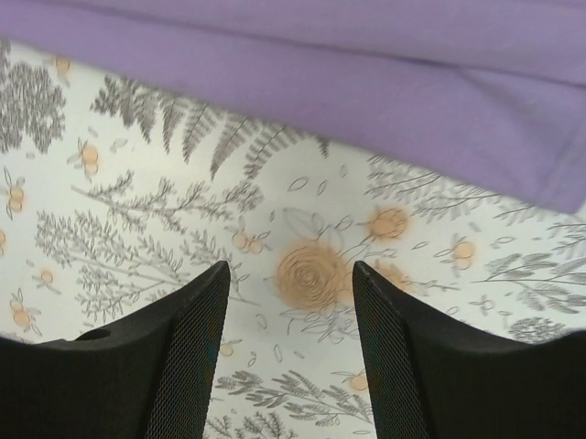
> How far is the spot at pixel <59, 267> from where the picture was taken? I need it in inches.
9 inches
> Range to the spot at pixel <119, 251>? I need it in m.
0.23 meters
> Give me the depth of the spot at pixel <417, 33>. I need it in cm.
18 centimeters
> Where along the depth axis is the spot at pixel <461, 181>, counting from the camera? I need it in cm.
19 centimeters
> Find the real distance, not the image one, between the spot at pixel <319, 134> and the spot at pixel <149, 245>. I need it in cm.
13 centimeters
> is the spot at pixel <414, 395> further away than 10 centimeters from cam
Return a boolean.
false
